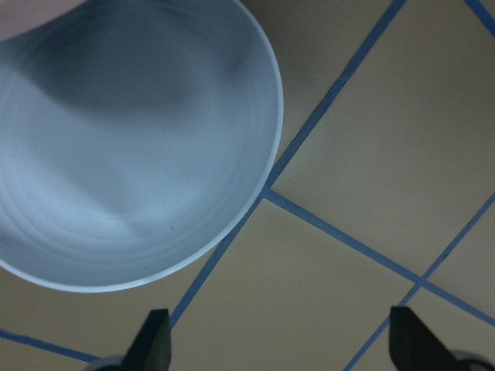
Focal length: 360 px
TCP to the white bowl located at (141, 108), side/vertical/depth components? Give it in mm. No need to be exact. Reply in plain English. Should be 88 millimeters to the left, 101 millimeters up and 100 millimeters forward.
